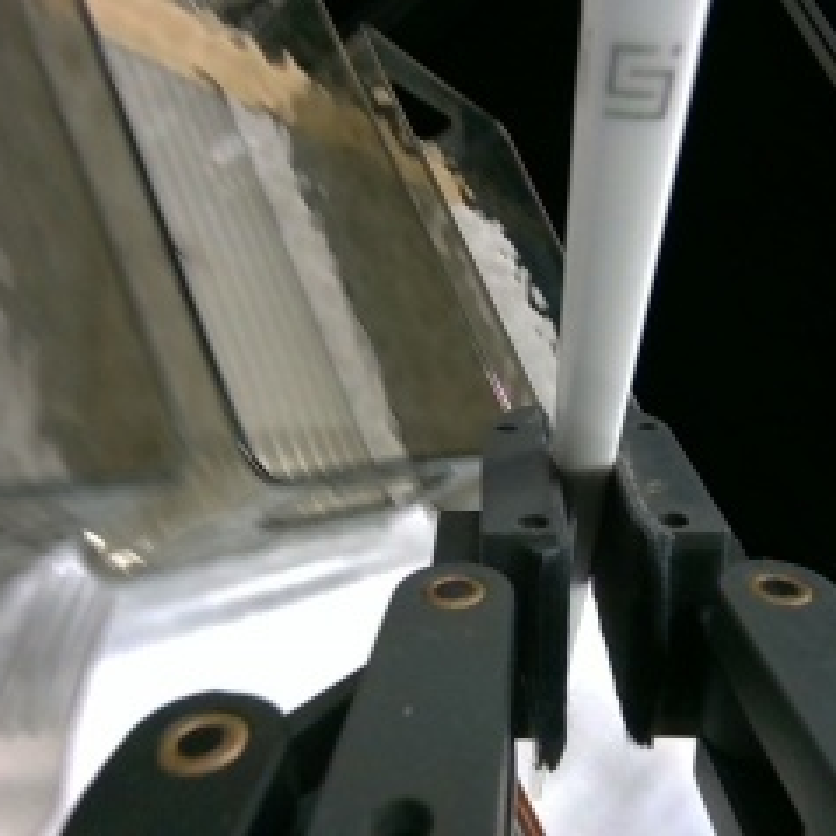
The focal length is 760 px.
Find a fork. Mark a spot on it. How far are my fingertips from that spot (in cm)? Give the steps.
Where the fingertips would meet: at (571, 466), depth: about 11.4 cm
Fork: at (29, 711), depth: about 19.3 cm
Ahead = object depth - fingertip depth = 19.3 - 11.4 = 7.9 cm
Right of the fingertips: about -13.2 cm
Down from the fingertips: about 6.8 cm
Total distance = sqrt(ahead^2 + right^2 + down^2) = sqrt(7.9^2 + (-13.2)^2 + 6.8^2) = 16.8 cm
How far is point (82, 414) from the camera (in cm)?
19.3
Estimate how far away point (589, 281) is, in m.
0.072
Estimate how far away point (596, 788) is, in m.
0.385
